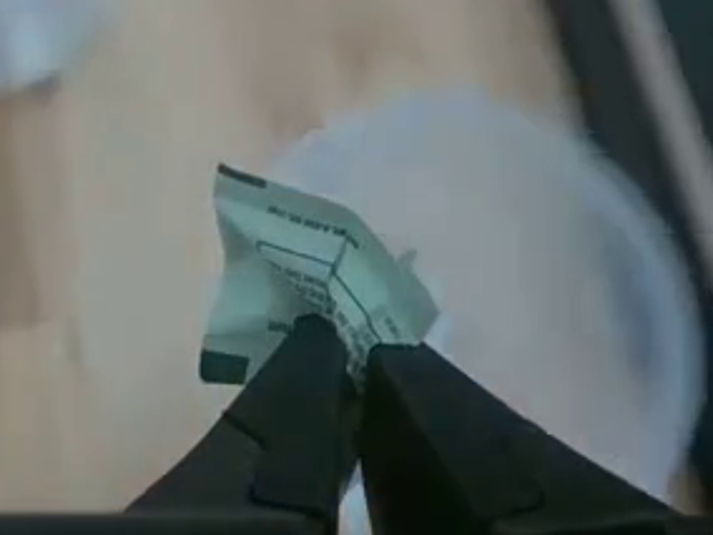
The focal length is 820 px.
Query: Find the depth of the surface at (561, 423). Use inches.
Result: 10.7 inches
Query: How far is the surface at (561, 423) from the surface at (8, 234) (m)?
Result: 0.182 metres
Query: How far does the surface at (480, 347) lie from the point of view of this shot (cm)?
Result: 27.2 centimetres
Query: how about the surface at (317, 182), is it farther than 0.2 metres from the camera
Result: yes
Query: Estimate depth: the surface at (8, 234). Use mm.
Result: 246 millimetres
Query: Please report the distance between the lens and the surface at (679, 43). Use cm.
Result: 32.2 centimetres
